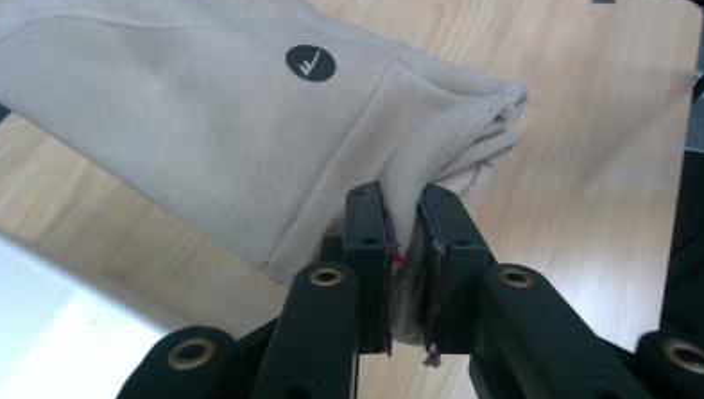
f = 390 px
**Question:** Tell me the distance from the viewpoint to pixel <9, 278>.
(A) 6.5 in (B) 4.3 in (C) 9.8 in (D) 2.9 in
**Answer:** A

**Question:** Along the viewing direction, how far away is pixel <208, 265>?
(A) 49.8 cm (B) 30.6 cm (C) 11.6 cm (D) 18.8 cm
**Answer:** B

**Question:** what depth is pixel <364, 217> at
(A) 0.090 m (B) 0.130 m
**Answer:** A

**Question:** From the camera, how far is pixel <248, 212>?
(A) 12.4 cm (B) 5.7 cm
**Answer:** A

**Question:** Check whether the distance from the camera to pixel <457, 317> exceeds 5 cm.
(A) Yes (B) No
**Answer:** A

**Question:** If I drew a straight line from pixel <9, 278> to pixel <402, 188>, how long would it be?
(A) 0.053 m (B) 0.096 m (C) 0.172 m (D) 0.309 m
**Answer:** C

